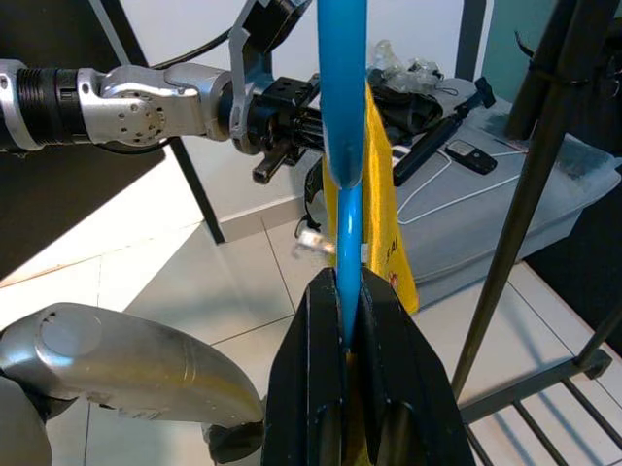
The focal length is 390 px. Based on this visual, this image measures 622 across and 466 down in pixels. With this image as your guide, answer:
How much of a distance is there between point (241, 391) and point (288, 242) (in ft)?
2.675

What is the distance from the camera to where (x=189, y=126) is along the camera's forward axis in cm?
31.7

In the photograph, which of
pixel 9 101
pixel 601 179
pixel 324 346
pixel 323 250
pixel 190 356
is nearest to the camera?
pixel 324 346

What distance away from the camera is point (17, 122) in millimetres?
275

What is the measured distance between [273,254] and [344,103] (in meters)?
1.180

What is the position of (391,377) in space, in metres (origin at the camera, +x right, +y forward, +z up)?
(0.014, 0.066, -0.025)

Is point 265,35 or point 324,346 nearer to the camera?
point 324,346

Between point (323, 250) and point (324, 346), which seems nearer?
point (324, 346)

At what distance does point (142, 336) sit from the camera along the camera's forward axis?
372mm

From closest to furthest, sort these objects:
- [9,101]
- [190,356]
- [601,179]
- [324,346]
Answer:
[324,346]
[9,101]
[190,356]
[601,179]

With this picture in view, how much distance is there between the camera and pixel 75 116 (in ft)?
0.942

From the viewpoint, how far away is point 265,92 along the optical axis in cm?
30.1

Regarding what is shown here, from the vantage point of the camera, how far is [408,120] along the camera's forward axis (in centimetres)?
83.4

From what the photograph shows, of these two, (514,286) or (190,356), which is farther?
(514,286)

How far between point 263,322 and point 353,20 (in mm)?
1056

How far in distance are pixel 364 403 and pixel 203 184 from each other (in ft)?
3.912

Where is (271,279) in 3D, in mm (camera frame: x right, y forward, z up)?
(-116, 1178, -150)

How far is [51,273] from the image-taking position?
51.14 inches

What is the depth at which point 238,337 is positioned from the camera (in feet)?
3.456

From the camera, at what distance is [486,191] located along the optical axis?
805 mm

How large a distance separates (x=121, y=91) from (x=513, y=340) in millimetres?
954

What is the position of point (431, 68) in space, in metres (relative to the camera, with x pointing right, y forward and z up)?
(0.277, 0.889, 0.369)

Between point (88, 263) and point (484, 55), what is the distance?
138.3 centimetres
